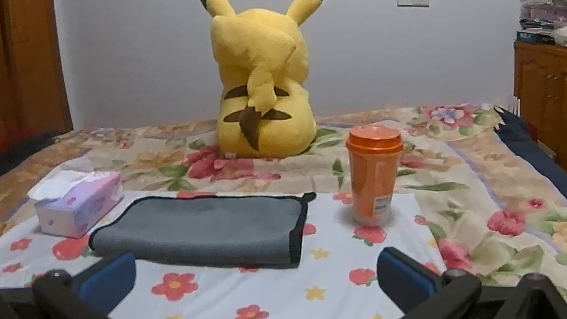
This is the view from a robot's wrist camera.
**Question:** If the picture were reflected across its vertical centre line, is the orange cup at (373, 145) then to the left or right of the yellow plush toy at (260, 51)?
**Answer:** left

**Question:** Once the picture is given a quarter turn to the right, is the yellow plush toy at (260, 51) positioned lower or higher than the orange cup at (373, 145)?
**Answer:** higher

